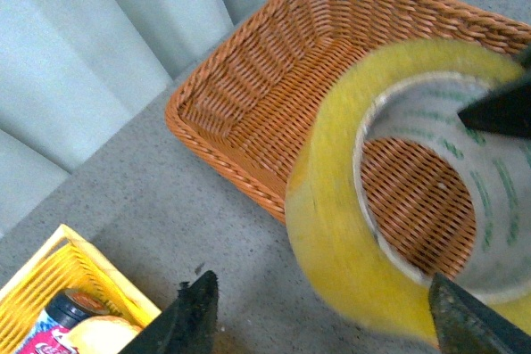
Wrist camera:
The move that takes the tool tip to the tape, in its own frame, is 3 centimeters to the right, 4 centimeters up and 6 centimeters forward.
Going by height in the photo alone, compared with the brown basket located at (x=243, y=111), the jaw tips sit lower.
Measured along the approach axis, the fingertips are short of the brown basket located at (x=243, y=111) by 30 centimeters.
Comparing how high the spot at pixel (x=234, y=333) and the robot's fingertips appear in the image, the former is lower.
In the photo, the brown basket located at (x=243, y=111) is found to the left of the gripper.
